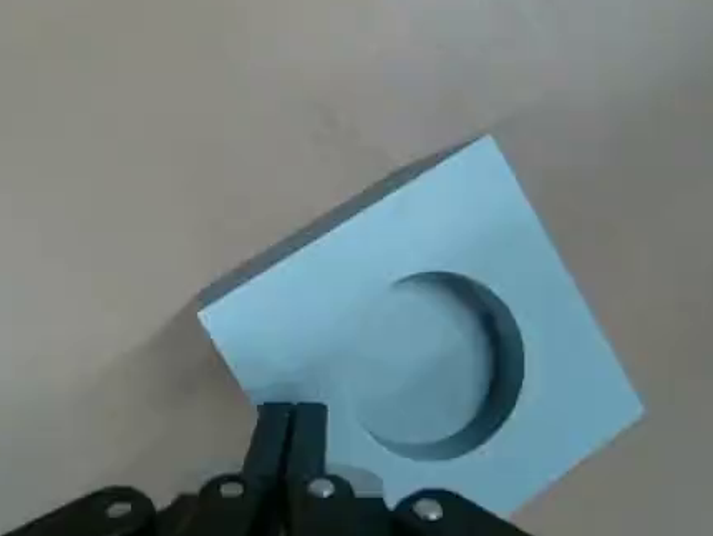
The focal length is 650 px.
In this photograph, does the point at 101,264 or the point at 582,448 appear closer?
the point at 582,448

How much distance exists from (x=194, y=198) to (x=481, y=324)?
11.2 cm

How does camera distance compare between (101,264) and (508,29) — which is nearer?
(101,264)

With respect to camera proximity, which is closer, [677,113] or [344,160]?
[344,160]

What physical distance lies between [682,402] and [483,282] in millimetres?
154

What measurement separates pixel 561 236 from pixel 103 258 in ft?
0.568

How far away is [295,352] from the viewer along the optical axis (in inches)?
6.28

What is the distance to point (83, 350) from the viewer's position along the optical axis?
0.734ft

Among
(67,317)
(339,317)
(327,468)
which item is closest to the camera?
(327,468)

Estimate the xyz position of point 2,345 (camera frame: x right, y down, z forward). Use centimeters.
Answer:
(-12.2, 2.7, 21.8)

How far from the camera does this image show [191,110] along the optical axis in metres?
0.225

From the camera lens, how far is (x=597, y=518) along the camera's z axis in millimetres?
267

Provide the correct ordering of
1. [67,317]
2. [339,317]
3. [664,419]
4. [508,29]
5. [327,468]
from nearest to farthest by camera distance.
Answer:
[327,468] → [339,317] → [67,317] → [508,29] → [664,419]

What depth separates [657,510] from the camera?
0.893 feet

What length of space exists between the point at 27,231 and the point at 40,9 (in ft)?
0.254

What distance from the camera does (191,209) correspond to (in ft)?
0.748

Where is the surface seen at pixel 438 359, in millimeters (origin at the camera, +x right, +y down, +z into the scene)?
(22, 25, 177)

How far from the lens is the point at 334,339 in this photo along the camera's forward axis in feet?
0.528

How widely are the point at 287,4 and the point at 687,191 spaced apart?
0.582 ft

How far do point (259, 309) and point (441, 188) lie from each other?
0.055m

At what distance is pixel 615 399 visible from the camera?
0.176m

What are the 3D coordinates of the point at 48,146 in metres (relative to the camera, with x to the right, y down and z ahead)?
(-0.107, -0.042, 0.217)

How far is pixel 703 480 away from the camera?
276 mm
